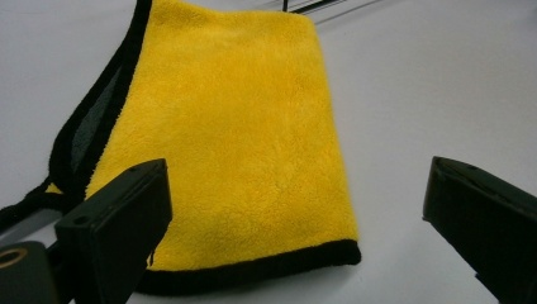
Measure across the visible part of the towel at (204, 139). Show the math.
True size ≈ 18.0 cm
Edges: (50, 169), (332, 116)
Size in the image = √((332 − 50)² + (169 − 116)²) = 287 px
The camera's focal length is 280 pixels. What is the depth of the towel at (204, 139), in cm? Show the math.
Distance = focal length × true size / size in the image = 280 × 18.0 / 287 = 17.6 cm
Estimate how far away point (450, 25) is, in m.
0.295
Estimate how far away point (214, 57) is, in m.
0.220
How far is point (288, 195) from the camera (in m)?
0.157
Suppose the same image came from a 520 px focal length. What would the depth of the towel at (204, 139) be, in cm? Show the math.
Distance = focal length × true size / size in the image = 520 × 18.0 / 287 = 32.6 cm
